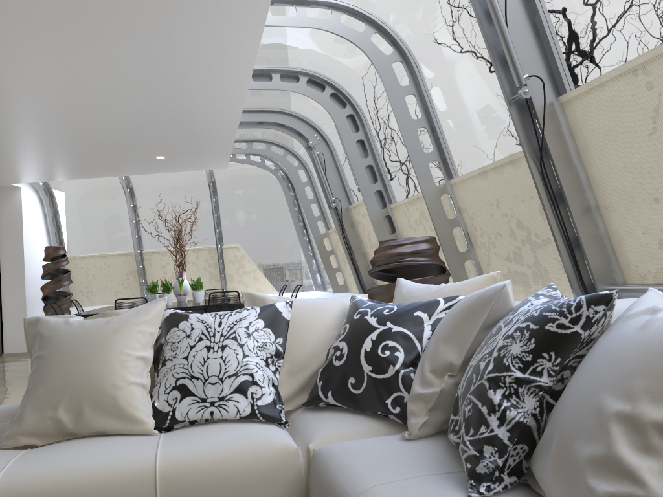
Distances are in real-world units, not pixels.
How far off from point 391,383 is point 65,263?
8.98 meters

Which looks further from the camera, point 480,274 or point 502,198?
point 480,274

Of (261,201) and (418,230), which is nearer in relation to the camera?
(418,230)

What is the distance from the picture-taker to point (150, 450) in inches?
73.8

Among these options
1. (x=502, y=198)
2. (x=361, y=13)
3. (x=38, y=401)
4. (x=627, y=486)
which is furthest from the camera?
(x=361, y=13)

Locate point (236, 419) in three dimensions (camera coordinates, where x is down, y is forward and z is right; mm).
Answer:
(630, 2121, -350)

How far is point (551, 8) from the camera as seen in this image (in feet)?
10.4

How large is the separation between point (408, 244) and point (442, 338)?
208 centimetres

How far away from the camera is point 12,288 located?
9.87 m

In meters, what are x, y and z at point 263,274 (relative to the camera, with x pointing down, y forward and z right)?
(0.51, 11.24, -1.32)

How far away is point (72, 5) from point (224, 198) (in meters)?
7.12

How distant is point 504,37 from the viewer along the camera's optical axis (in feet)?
10.4

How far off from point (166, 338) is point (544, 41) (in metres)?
2.60

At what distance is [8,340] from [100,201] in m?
2.91

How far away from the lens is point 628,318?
1196 mm

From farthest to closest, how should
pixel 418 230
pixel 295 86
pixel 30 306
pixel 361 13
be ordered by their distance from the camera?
pixel 30 306
pixel 295 86
pixel 418 230
pixel 361 13

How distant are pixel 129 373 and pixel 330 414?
758 millimetres

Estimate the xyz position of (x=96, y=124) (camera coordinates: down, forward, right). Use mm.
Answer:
(-1410, 6527, -2668)

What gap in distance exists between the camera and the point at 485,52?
3.85 metres

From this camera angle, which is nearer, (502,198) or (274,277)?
(502,198)

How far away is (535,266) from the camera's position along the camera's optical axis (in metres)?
4.06

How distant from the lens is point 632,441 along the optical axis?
95 centimetres

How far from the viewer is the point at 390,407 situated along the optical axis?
1993 mm
